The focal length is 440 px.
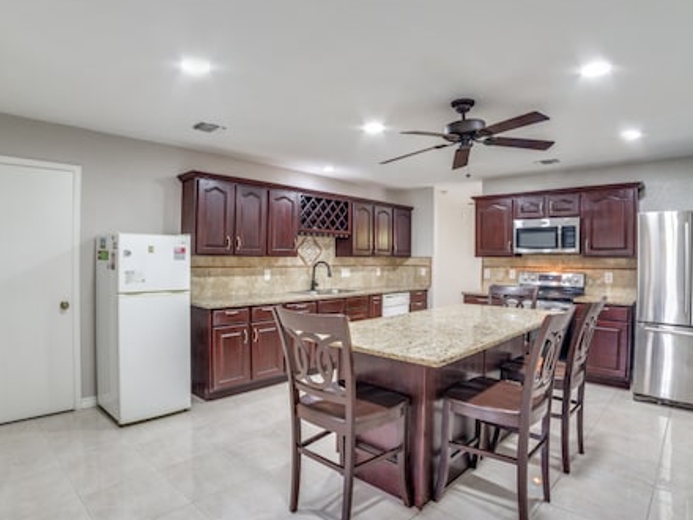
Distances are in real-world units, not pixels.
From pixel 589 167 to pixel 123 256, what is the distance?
16.7 ft

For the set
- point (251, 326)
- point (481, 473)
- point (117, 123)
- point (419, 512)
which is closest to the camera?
point (419, 512)

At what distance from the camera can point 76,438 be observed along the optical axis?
307 centimetres

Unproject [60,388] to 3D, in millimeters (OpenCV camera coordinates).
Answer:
(-2417, 1081, 3535)

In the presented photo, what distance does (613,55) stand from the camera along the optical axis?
2456 mm

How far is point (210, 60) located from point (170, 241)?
1.65 m

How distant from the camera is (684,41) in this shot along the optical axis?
2315mm

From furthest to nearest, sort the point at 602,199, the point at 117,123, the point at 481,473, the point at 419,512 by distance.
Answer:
the point at 602,199 > the point at 117,123 > the point at 481,473 > the point at 419,512

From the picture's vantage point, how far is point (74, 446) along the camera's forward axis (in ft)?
9.65

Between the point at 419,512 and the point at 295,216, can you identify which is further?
the point at 295,216

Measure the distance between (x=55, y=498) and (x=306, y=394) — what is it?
151cm

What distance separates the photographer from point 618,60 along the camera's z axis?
2.51 m

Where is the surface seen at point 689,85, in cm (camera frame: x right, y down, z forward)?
(215, -110, 289)

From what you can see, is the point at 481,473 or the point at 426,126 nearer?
the point at 481,473

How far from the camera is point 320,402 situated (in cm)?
223

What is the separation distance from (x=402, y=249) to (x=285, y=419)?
12.3ft

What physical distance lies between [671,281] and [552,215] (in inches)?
58.9

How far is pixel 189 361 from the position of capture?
3.75m

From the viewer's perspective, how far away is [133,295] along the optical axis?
337 centimetres

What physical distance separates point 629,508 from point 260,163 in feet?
14.2

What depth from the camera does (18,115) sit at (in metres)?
3.29

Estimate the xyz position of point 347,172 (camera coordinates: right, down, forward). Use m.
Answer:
(-0.01, -1.12, 5.61)
